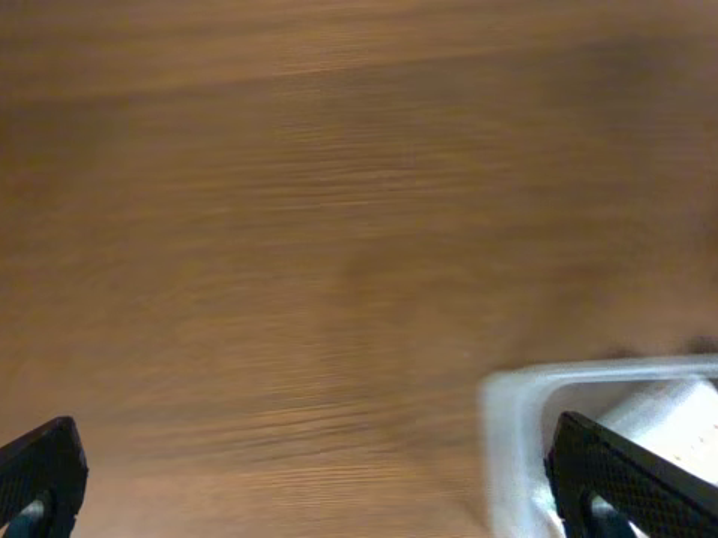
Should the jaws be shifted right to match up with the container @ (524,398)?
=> yes
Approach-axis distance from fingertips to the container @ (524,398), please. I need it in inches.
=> about 7.1 in
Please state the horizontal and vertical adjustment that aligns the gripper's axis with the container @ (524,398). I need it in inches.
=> right 5.3 in, down 5.7 in
